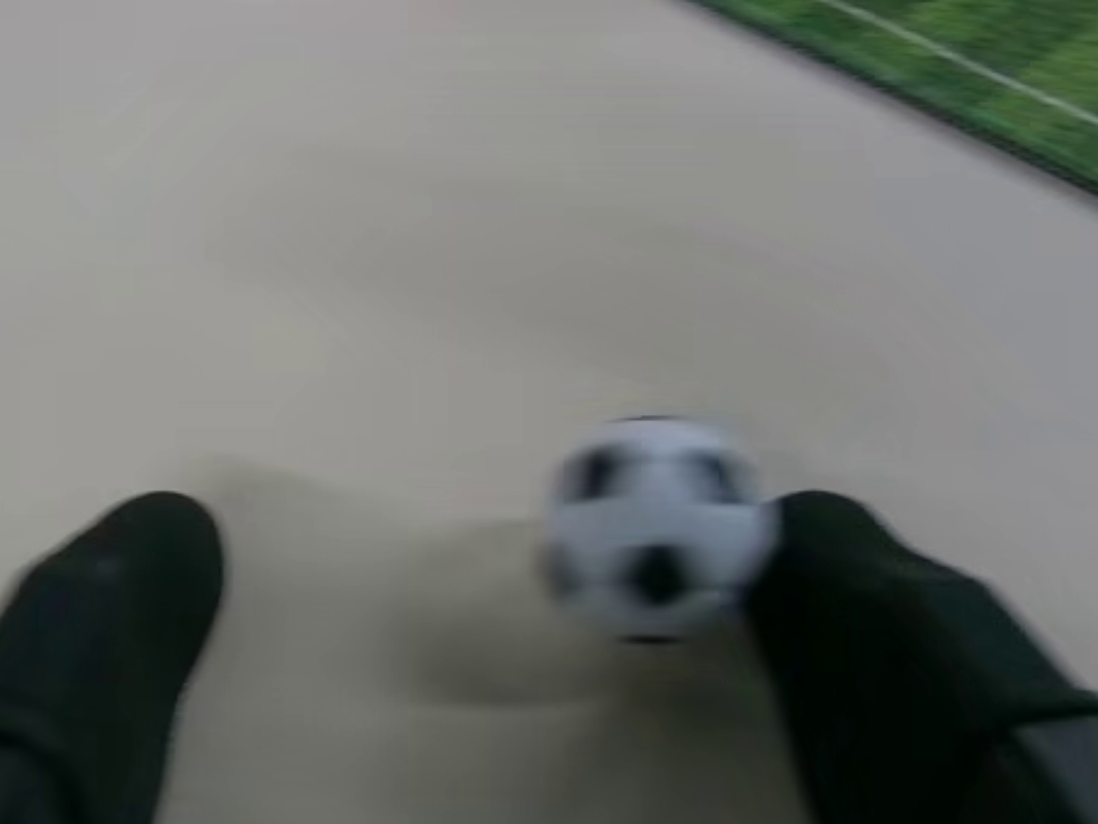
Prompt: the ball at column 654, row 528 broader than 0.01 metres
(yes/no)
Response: yes

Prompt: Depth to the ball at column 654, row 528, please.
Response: approx. 0.089 metres

